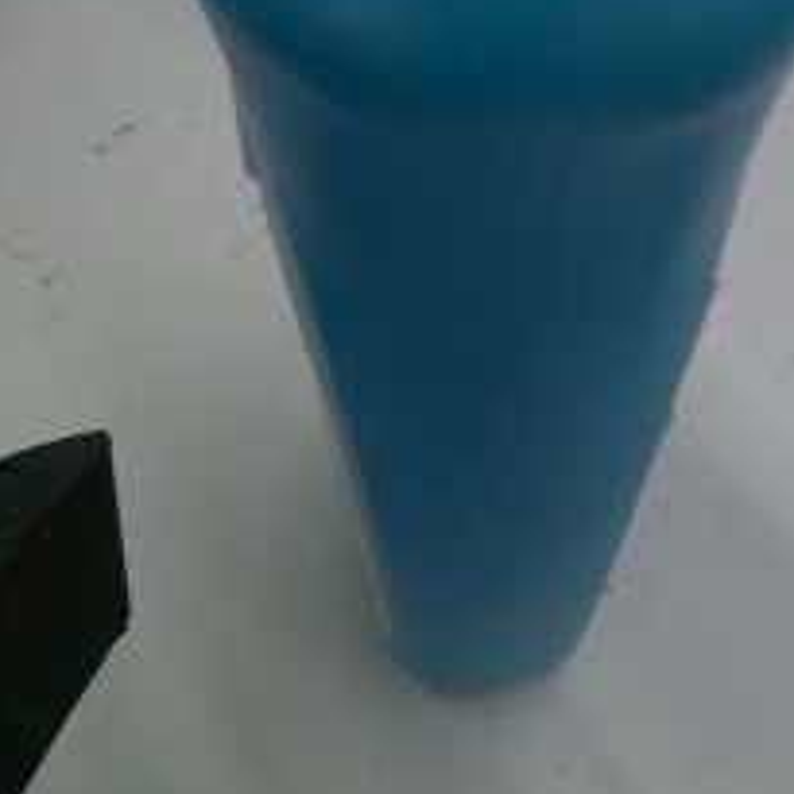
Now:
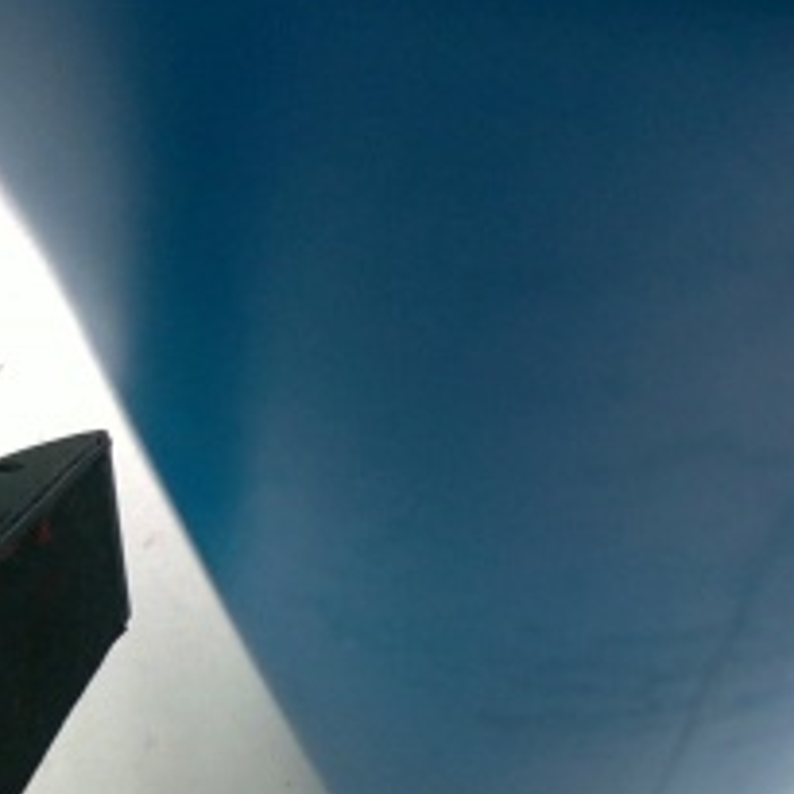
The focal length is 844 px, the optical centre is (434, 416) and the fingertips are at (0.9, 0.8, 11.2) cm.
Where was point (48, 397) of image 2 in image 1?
[105, 293]
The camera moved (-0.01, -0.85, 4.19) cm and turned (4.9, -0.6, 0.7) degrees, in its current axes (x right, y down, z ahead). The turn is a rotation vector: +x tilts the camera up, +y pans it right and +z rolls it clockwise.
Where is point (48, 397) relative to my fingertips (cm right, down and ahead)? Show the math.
Same point in image 1: (105, 293)
Lens distortion: small
Without the rotation = (105, 293) rotated by (-4.9, 0.6, -0.7) degrees = (117, 370)
Disparity in x = 117 - 48 = 69 px
Pixels from centre = 117 - 434 = -317 px
Depth = (focal length * move right - pixels from centre * move ahead) / disparity = (844 * (-0.01) - (-317) * 4.19) / 69 = (-8.44 - (-1328.23)) / 69 = 1319.79 / 69 = 19.1 cm
Right of the camera = (x - centre x) * depth / focal length = (48 - 434) * 19.1 / 844 = -8.7 cm
Down from the camera = (y - centre y) * depth / focal length = (397 - 416) * 19.1 / 844 = -0.4 cm
From the fingertips = (right, down, depth) - fingertips = (-8.7, -0.4, 19.1) - (0.9, 0.8, 11.2) = (-9.6, -1.2, 7.9) cm
Is that point where the fingertips would close? no
